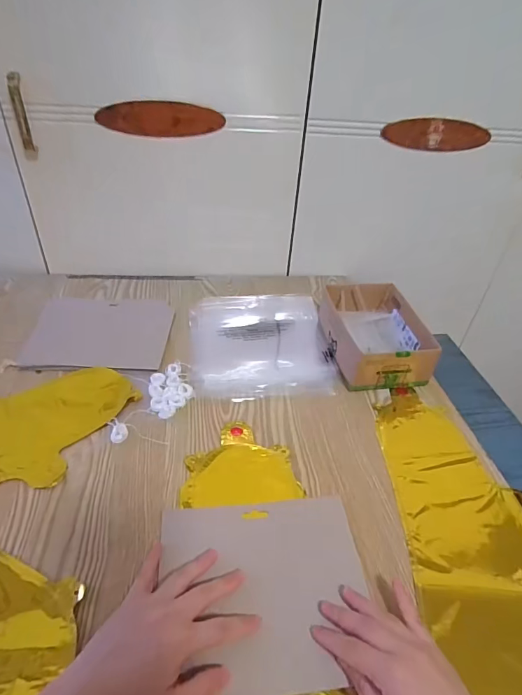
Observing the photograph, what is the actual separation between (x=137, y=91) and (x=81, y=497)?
585mm

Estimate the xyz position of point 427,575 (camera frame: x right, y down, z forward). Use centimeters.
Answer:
(16.3, 22.3, 40.6)

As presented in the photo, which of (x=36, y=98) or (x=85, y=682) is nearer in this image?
(x=85, y=682)

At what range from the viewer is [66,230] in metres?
0.752

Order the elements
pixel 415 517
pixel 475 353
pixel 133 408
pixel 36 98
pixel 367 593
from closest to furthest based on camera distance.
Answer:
1. pixel 367 593
2. pixel 415 517
3. pixel 133 408
4. pixel 36 98
5. pixel 475 353

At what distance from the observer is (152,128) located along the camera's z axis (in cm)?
67.4

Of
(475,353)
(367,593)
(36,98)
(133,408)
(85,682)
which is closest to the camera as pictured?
(85,682)

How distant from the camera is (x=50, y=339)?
643 mm

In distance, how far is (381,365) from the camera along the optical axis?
575 mm

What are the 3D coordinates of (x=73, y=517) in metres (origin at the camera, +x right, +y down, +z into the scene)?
(-0.192, 0.174, 0.425)

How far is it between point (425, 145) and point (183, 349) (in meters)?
0.558

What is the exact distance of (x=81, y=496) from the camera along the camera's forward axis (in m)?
0.444

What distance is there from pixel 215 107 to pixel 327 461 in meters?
0.568

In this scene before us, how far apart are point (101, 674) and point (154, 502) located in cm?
16.8

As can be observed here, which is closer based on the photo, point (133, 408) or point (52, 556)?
point (52, 556)

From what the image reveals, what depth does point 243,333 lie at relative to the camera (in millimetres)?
688

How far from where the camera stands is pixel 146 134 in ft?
2.223

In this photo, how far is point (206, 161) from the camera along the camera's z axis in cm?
71.2

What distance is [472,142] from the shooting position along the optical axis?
72.7 cm

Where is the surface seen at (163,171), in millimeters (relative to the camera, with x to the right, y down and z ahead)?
(-169, -306, 721)

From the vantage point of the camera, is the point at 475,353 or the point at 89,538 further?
the point at 475,353

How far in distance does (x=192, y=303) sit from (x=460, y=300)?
2.074 ft

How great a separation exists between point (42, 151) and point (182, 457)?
537mm
